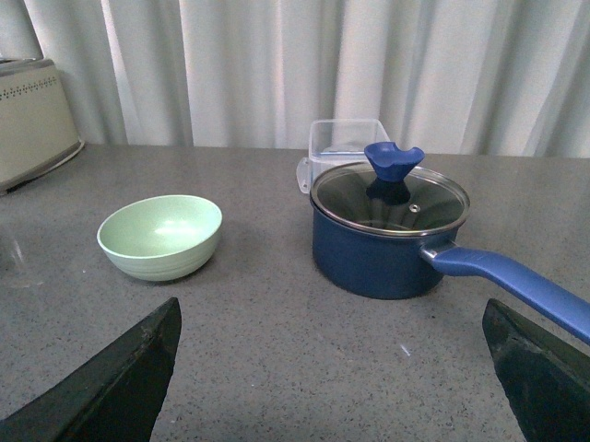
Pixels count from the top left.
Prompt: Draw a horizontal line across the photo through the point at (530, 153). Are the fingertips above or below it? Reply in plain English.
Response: The fingertips appear below the point at (530, 153) in the photo.

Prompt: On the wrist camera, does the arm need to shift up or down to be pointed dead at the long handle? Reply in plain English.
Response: In the picture, down.

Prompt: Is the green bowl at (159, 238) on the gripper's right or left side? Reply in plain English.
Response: I'd say left.

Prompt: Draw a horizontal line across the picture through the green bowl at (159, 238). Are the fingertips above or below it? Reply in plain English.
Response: In the picture, the fingertips are below the green bowl at (159, 238).

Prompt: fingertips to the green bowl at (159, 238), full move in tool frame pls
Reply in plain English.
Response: It's 0.180 m to the left, 0.175 m down and 0.312 m forward in the gripper's frame.

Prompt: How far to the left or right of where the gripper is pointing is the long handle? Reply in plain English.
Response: It's 0.167 m to the right.

